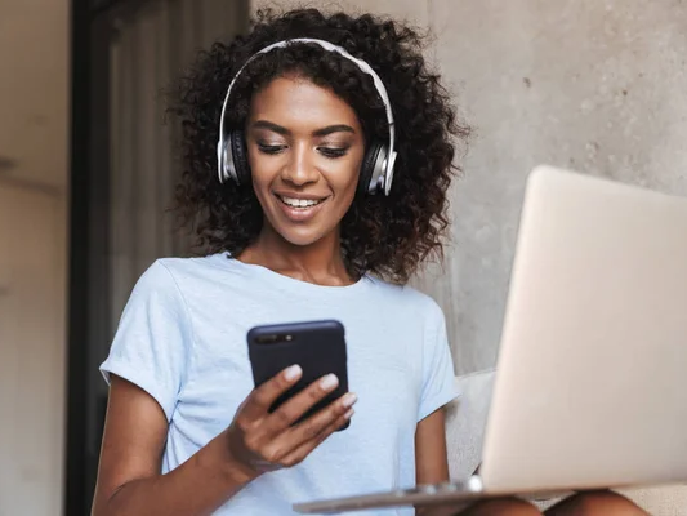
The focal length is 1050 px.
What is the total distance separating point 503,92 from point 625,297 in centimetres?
110

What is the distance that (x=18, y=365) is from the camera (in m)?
4.02

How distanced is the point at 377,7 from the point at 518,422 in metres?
1.54

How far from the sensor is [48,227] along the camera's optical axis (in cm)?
413

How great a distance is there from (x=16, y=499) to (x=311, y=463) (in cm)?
291

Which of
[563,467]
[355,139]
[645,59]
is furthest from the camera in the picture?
[645,59]

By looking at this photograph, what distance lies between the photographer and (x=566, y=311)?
893 millimetres

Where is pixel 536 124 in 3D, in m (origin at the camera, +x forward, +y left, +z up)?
(1.94, -0.36, 0.25)

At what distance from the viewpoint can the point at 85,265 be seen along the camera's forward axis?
11.0 ft

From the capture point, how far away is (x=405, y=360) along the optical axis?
4.85 feet

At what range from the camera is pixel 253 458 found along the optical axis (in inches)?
41.7

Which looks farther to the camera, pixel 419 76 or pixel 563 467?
pixel 419 76

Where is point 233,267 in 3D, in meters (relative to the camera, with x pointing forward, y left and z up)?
(1.46, 0.15, -0.01)

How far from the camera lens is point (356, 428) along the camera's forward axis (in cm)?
138

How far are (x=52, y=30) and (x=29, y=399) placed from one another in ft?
4.62

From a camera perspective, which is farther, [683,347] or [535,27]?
[535,27]

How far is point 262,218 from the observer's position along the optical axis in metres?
1.59

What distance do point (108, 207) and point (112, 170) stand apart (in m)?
0.12

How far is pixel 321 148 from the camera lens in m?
1.40

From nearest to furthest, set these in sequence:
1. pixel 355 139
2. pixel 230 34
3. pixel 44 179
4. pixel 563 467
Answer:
pixel 563 467, pixel 355 139, pixel 230 34, pixel 44 179

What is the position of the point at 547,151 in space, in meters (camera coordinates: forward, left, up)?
(1.92, -0.37, 0.19)

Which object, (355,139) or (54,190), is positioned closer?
(355,139)

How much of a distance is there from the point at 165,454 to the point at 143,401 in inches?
4.1
